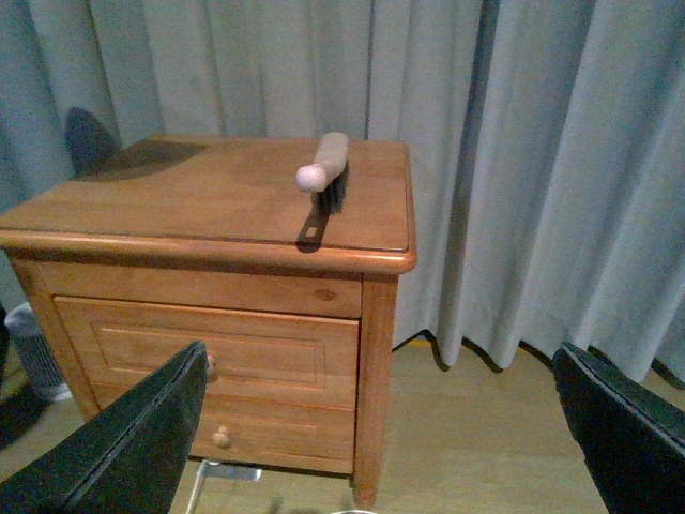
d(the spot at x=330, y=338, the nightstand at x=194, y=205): 0.232 m.
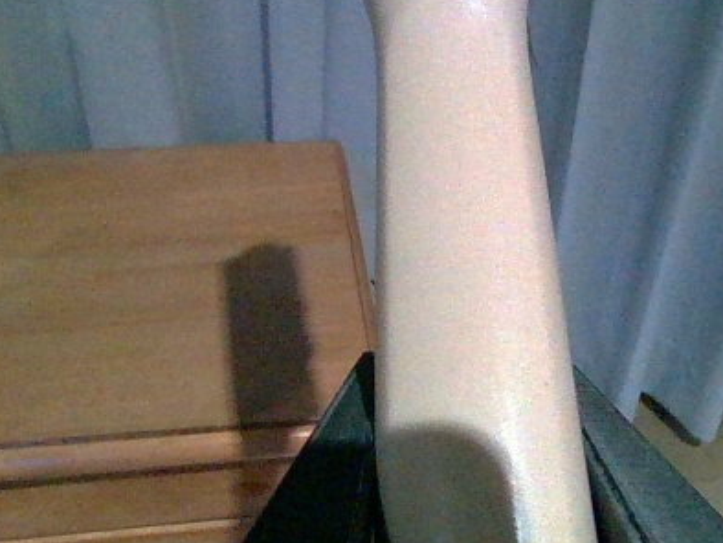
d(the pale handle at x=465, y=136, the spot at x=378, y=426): 0.036 m.
